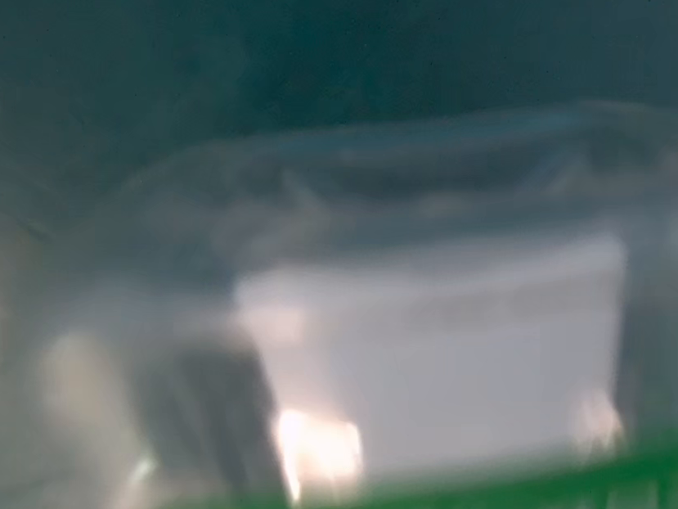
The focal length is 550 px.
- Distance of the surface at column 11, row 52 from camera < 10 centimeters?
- yes
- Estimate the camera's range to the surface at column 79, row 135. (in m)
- about 0.084 meters
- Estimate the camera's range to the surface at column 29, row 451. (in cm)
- about 9.5 centimeters
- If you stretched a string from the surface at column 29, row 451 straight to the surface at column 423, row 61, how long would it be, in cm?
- about 7.8 centimeters
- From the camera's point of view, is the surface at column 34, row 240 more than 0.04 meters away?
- yes
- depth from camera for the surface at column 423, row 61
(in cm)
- about 8.4 centimeters
